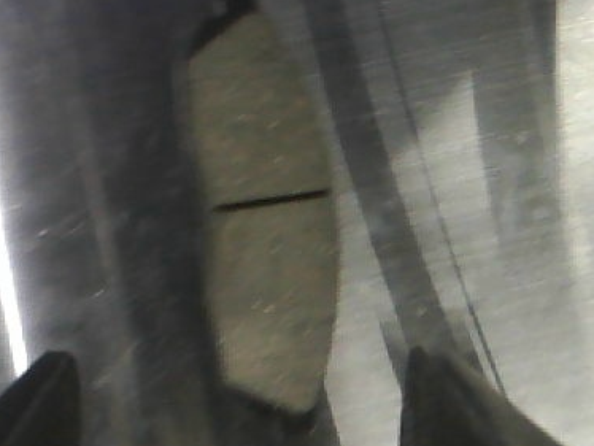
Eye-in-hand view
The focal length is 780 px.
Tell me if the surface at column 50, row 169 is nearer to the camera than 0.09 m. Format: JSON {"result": false}
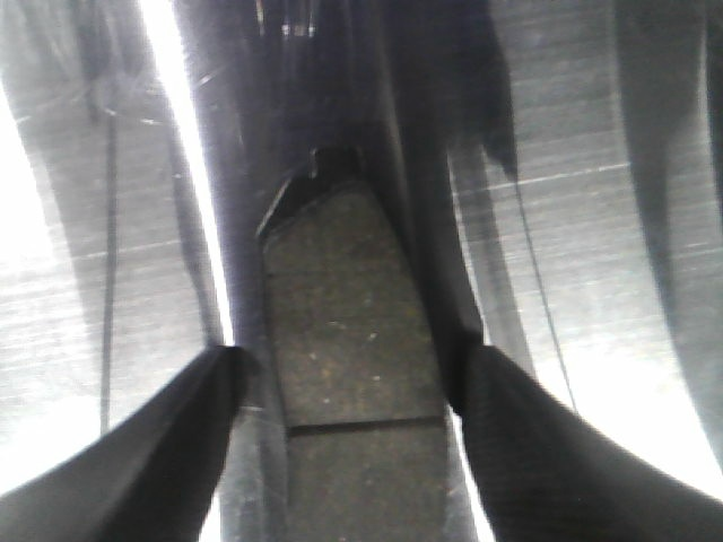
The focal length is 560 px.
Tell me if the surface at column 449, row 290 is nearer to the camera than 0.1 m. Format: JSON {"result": false}
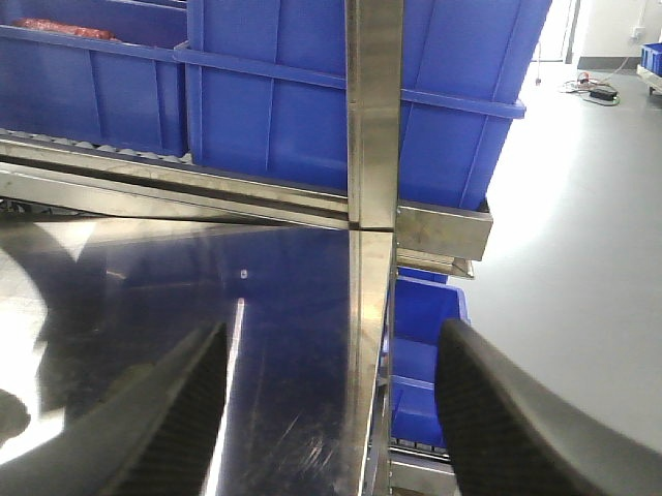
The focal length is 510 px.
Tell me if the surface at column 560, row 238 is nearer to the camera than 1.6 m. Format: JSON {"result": false}
